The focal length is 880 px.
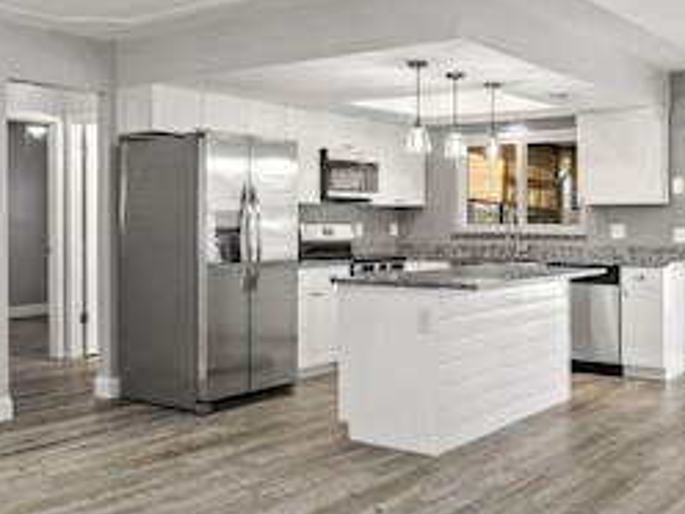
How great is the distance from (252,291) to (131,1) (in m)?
2.04

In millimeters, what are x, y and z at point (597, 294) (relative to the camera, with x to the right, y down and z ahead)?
(2110, 304, 7190)

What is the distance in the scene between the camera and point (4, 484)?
14.1ft

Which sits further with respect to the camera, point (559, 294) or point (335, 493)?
point (559, 294)

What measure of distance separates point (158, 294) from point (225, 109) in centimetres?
147

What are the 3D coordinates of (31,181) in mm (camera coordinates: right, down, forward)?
(-3760, -928, 10861)

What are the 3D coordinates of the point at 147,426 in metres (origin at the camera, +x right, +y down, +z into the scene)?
(-1.18, 1.04, 5.45)

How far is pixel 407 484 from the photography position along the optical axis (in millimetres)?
4168

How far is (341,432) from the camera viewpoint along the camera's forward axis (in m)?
5.20

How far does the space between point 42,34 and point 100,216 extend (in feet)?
4.29

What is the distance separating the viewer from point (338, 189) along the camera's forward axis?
24.6 feet

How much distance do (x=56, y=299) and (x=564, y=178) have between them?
192 inches

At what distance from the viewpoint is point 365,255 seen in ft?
27.3

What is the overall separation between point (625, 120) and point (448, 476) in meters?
4.14

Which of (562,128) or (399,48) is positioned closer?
(399,48)

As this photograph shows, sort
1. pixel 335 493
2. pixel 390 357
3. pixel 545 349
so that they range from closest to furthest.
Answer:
1. pixel 335 493
2. pixel 390 357
3. pixel 545 349

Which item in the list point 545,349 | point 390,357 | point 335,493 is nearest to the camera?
point 335,493

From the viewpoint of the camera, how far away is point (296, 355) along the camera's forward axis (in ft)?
21.5

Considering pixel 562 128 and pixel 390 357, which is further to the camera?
pixel 562 128

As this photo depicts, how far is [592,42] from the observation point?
6093 millimetres

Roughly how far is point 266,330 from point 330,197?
1695 mm

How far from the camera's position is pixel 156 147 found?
6.03m

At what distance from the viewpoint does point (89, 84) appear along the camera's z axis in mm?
6245
